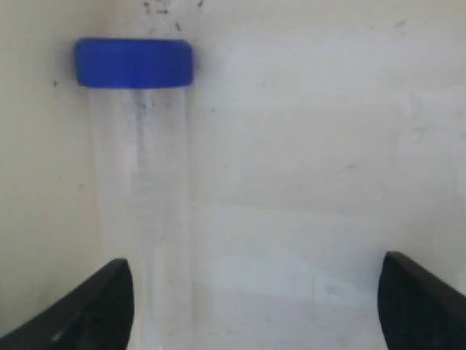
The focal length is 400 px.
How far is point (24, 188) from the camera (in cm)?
11.6
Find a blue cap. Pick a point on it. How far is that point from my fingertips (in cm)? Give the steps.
Where the fingertips would meet: at (254, 284), depth ~ 12.0 cm
Blue cap: at (135, 63), depth ~ 11.3 cm
Forward = object depth - fingertip depth = 11.3 - 12.0 = -0.7 cm
Right of the fingertips ~ -3.4 cm
Down from the fingertips ~ -6.4 cm
Straight-line distance = sqrt(forward**2 + right**2 + down**2) = sqrt((-0.7)**2 + (-3.4)**2 + (-6.4)**2) = 7.3 cm
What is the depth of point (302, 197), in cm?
13.7
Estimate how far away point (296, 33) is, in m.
0.127
